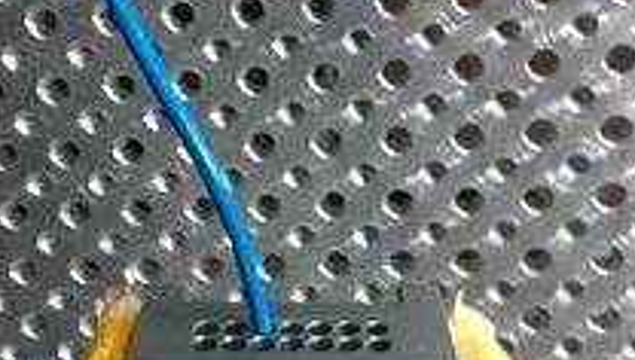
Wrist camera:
Input: Say the depth of the grey connector near (291, 355).
1: 4.5 inches
2: 7.1 inches
Output: 1
Input: Pixel (221, 282) — depth?
1: 24.4 inches
2: 11.4 inches
Output: 2
Input: Compute the norm of the vector from the grey connector near (291, 355) to pixel (29, 279).
1: 19.2 inches
2: 12.3 inches
3: 5.1 inches
4: 8.0 inches
Output: 4
Input: What depth does the camera see pixel (465, 105) at?
1: 5.0 inches
2: 7.2 inches
3: 10.3 inches
4: 3.5 inches
Output: 3
Input: Give an estimate of the distance between pixel (221, 282) and pixel (621, 331).
1: 4.9 inches
2: 2.3 inches
Output: 1
Input: Calculate the distance from pixel (22, 32) to pixel (465, 105).
1: 15.5 inches
2: 8.9 inches
3: 2.9 inches
4: 5.1 inches
Output: 4
